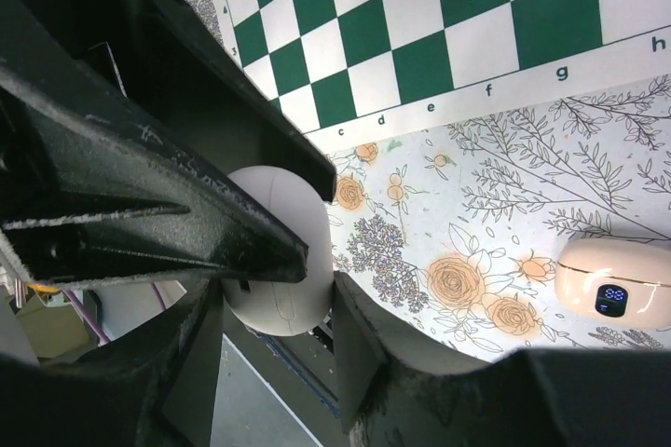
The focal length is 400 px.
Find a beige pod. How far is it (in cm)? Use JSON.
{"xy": [611, 272], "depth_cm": 20.3}
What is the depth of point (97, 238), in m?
0.122
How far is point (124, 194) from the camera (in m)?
0.106
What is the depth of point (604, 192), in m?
0.215
